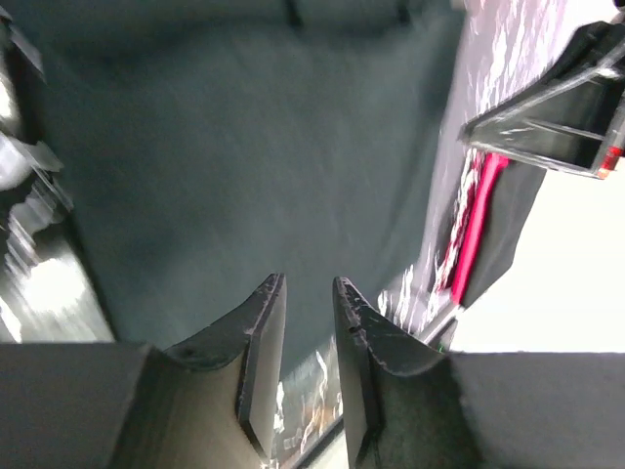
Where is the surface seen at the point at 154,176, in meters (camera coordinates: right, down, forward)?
(-0.063, -0.024, 0.150)

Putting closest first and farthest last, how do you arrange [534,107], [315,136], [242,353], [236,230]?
[242,353], [236,230], [315,136], [534,107]

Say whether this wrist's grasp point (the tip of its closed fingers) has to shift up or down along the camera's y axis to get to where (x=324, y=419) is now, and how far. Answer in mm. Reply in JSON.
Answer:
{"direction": "down", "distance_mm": 160}

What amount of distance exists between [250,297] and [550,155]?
23.6 centimetres

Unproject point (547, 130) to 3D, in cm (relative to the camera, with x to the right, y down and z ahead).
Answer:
(15.3, -7.1, 24.8)

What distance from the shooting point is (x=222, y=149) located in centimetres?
17.3

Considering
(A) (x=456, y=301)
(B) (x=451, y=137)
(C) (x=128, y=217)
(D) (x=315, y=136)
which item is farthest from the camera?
(A) (x=456, y=301)

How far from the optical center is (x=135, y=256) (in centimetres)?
15.8

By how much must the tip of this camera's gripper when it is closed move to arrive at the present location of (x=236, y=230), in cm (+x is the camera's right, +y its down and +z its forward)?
(-3.8, -2.3, 4.8)

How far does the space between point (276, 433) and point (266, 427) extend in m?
0.229

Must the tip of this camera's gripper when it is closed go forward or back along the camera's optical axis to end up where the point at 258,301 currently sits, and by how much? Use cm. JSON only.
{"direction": "back", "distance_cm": 3.5}

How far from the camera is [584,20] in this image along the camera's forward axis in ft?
1.913

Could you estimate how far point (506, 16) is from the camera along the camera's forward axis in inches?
14.90

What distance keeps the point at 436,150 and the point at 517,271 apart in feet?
1.757

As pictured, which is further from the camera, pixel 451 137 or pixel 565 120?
pixel 451 137

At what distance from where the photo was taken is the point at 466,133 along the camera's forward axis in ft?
0.843

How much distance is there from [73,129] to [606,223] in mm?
780

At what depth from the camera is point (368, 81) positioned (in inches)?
9.51

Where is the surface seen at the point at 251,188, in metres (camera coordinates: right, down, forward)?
(-0.032, -0.026, 0.196)

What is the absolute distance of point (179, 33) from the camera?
5.41 inches

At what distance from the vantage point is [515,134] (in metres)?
0.250

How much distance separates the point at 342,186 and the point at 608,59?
6.96 inches

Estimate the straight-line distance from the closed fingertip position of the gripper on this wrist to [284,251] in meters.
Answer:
0.088

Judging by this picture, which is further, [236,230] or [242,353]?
[236,230]

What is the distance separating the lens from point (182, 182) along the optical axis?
0.530 feet

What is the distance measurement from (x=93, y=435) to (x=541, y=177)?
693 millimetres

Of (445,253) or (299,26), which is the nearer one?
(299,26)
